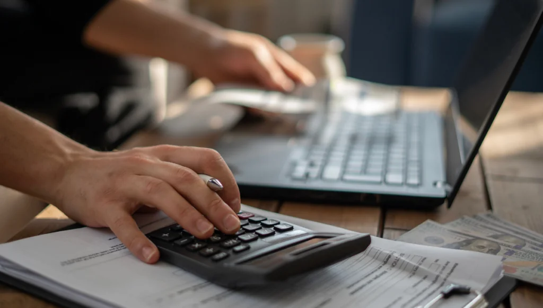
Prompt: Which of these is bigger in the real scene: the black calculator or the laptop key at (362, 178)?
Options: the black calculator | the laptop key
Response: the black calculator

